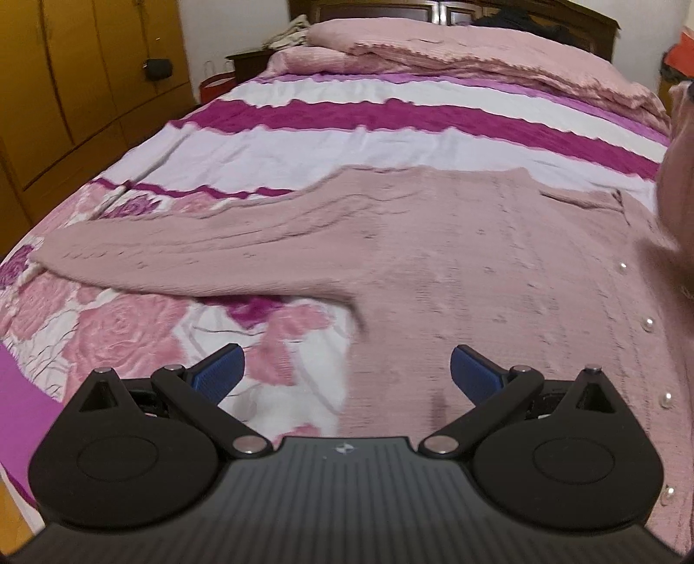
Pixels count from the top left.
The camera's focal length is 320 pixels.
> Give me the direct distance from the point at (592, 397) to the point at (130, 316). (Unit: inches)
11.2 inches
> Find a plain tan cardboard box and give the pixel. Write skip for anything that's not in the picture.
skip
> How far do you reckon the point at (447, 389) is from the pink knitted cardigan at (456, 260) (inches)? Write skip for anything that's not in the picture.
4.3 inches
> Which object, the folded pink blanket at (456, 56) or the point at (71, 268), has more distance to the camera? Write skip for anything that's not in the picture.
the folded pink blanket at (456, 56)
